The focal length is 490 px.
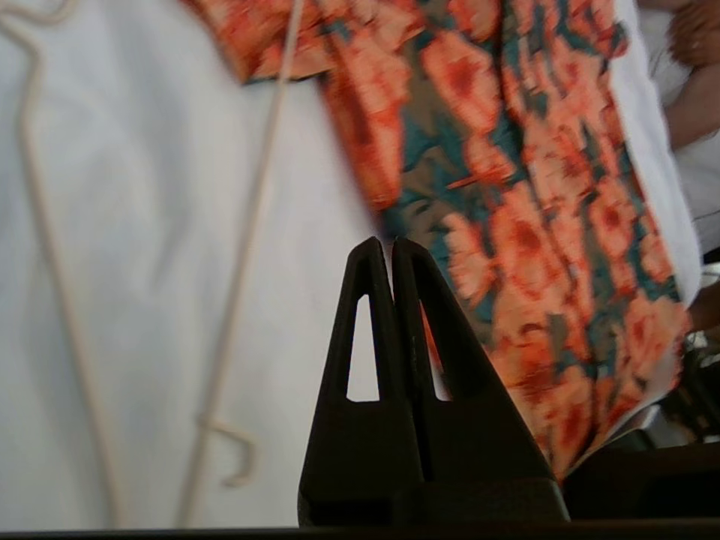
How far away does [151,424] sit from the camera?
18.9cm

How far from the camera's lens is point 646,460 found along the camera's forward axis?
0.480m

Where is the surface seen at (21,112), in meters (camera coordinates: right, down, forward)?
(-0.128, -0.060, 0.178)

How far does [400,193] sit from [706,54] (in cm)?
136.9

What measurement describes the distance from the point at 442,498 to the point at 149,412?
15.8 centimetres

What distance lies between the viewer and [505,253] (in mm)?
403

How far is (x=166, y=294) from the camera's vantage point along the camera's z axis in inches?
8.02

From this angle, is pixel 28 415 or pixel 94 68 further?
pixel 94 68

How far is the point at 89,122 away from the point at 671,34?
1.516m

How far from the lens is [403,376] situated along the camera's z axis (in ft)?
0.288

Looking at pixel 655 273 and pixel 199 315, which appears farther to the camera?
pixel 655 273

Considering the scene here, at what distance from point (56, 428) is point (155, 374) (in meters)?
0.040

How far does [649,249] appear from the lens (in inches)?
25.17

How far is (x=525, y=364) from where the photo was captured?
385 millimetres

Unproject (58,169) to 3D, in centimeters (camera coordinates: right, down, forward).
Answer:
(-11.7, -3.9, 18.3)

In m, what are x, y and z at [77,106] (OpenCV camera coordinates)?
(-0.116, -0.067, 0.194)

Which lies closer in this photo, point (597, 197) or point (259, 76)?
point (259, 76)

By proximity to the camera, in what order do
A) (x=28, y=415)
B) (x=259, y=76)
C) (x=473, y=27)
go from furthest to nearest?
(x=473, y=27), (x=259, y=76), (x=28, y=415)

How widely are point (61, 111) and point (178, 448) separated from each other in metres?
0.144

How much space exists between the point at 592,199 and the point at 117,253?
0.514m

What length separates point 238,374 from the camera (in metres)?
0.220

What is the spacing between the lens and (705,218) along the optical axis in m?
1.293

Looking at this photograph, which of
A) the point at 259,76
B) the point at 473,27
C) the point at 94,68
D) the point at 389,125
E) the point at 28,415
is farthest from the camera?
the point at 473,27
